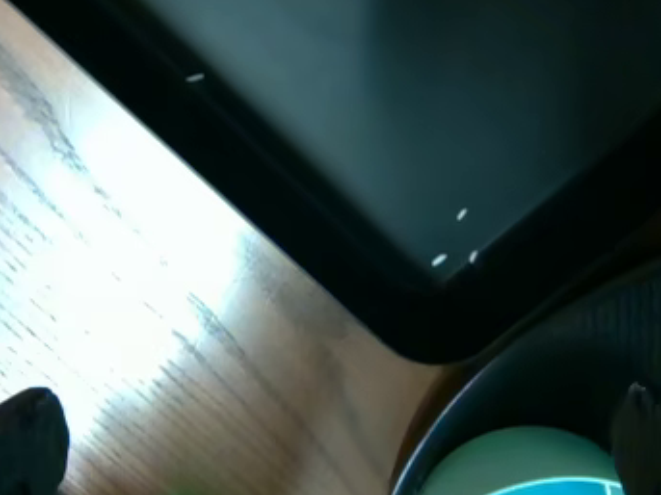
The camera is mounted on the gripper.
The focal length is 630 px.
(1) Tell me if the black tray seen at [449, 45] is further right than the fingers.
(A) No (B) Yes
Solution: B
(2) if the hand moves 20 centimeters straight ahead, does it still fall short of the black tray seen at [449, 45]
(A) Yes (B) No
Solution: B
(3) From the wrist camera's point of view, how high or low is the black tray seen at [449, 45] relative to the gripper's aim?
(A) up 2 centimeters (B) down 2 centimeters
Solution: A
